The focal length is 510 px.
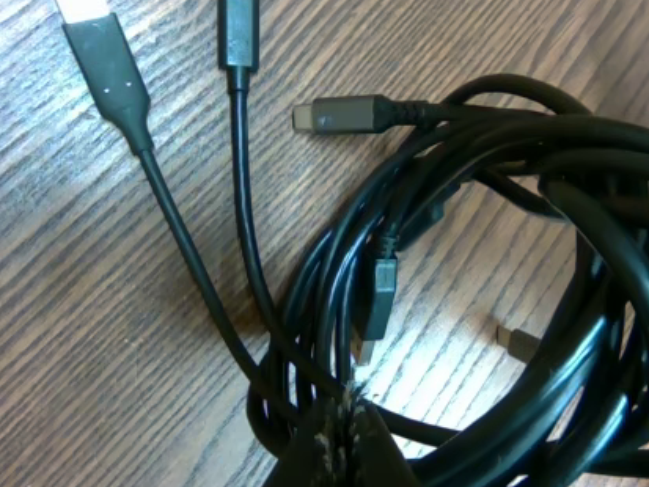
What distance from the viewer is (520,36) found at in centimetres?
19.4

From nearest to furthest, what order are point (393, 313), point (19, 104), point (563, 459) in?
1. point (563, 459)
2. point (19, 104)
3. point (393, 313)

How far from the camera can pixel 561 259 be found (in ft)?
0.68

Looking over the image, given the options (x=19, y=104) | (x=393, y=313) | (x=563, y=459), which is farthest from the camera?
(x=393, y=313)

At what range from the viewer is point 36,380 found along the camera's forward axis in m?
0.15

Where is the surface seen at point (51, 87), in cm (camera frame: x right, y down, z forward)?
(-7.6, -4.4, 14.5)

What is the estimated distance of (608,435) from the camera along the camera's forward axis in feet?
0.27

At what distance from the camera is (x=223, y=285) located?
164 mm

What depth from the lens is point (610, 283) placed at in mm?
85

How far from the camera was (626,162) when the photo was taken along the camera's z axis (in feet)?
0.27

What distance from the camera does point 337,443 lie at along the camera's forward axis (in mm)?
81

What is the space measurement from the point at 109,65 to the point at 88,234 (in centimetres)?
4.9

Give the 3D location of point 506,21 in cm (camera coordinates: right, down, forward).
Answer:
(7.0, -8.5, 19.1)

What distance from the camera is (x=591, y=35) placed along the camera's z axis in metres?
0.20

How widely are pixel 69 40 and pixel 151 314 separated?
8.2 cm

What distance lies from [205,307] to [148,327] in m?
0.02

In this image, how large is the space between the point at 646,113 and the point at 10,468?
0.891 feet

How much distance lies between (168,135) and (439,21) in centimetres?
10.4

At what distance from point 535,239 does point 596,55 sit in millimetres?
82

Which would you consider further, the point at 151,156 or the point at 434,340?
the point at 434,340

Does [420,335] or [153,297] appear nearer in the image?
[153,297]

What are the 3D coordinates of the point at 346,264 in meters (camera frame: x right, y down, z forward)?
(0.007, 0.006, 0.154)

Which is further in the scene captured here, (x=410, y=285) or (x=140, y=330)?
(x=410, y=285)
